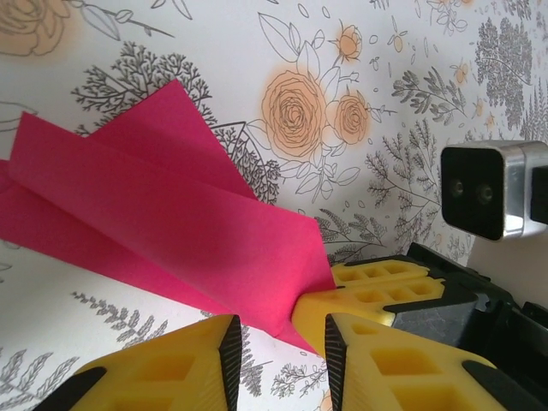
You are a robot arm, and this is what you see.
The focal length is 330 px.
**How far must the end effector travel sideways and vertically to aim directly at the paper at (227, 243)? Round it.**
left 0.02 metres / up 0.01 metres

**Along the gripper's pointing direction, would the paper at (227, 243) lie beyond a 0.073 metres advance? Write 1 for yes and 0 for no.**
0

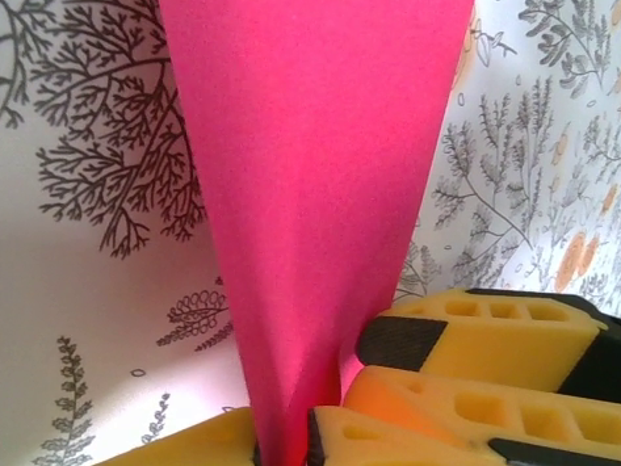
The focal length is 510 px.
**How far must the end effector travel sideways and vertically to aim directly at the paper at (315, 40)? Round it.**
right 0.00 metres / up 0.06 metres

